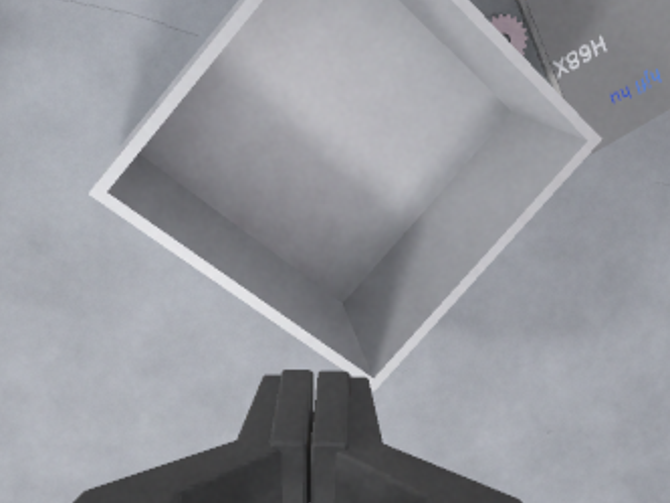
How far does the camera sit from the bin at (348,142)? No need to be exact. Say it as you would aloud.
Fifteen inches.
Along the viewing direction, how far away is pixel (301,67)? No need to be exact. Say it as you would aloud.
Fourteen inches.
Check whether the distance from the camera to pixel (592,378) exceeds 40 inches.
No.
